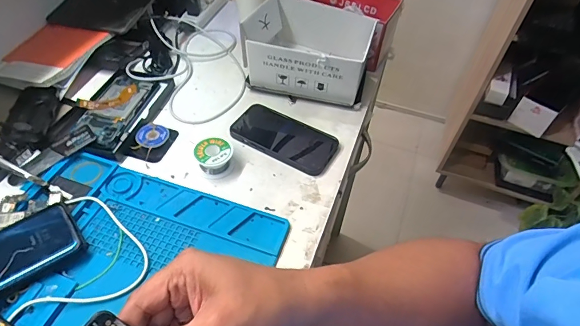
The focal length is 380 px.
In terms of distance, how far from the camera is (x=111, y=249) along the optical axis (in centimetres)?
43.5

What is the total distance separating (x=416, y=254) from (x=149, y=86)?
1.548 ft

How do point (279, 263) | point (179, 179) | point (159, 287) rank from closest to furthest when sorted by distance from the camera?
point (159, 287) → point (279, 263) → point (179, 179)

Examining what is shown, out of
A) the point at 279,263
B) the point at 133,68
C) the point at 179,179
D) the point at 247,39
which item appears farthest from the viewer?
the point at 133,68

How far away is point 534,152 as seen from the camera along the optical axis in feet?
4.037

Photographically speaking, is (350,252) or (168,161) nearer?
(168,161)

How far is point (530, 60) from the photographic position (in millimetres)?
1109

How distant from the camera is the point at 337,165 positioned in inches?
21.07

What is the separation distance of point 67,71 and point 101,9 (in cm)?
18.7

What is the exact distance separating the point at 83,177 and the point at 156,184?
10.3 centimetres

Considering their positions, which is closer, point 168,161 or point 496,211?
point 168,161

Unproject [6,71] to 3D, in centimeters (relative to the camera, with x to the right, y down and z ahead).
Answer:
(-44.8, -14.5, 58.8)

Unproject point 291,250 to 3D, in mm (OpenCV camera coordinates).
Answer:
(2, 101, 450)

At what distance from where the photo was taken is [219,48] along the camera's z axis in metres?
0.723

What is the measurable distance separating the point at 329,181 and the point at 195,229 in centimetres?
18.5

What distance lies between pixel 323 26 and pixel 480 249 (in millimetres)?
418

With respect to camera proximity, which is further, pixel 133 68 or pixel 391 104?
pixel 391 104

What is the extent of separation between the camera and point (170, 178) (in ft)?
1.672

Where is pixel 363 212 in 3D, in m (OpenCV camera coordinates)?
(0.288, 0.195, 1.535)

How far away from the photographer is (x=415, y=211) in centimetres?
148.7

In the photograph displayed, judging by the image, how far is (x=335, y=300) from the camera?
0.308 m

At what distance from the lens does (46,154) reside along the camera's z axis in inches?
20.07

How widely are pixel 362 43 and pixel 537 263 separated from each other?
0.428 m
